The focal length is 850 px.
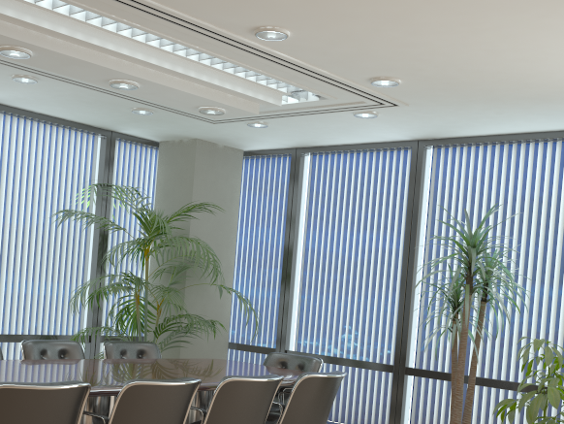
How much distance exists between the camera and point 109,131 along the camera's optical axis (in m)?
9.38

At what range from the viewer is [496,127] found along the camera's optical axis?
7955 millimetres

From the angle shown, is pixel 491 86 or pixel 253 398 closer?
pixel 253 398

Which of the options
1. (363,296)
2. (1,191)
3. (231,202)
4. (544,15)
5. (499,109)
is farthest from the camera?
(231,202)

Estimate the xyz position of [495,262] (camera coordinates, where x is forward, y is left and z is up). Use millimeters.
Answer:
(7478, -1810, -440)

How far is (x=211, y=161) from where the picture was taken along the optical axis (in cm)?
971

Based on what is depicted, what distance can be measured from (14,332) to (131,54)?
12.8 ft

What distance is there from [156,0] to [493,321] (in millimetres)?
4767

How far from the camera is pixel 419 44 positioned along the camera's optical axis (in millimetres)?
5573

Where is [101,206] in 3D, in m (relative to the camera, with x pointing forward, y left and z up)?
(9.28, 1.98, 0.07)

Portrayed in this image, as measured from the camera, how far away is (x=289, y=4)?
4.95 m

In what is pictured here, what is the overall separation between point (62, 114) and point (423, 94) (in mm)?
3760

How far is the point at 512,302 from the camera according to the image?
806cm

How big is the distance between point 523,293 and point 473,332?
0.59 m

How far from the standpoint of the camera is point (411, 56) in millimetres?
5859

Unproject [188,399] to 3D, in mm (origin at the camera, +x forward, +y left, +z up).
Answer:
(5182, 575, -1155)

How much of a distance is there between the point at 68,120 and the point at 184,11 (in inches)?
162

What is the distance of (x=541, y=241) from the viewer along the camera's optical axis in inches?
315

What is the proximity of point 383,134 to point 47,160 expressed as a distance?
3.45m

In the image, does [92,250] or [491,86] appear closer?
[491,86]

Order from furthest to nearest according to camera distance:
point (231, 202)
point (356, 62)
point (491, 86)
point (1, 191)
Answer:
point (231, 202), point (1, 191), point (491, 86), point (356, 62)

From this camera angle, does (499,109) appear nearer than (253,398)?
No

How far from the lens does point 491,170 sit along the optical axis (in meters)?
8.43
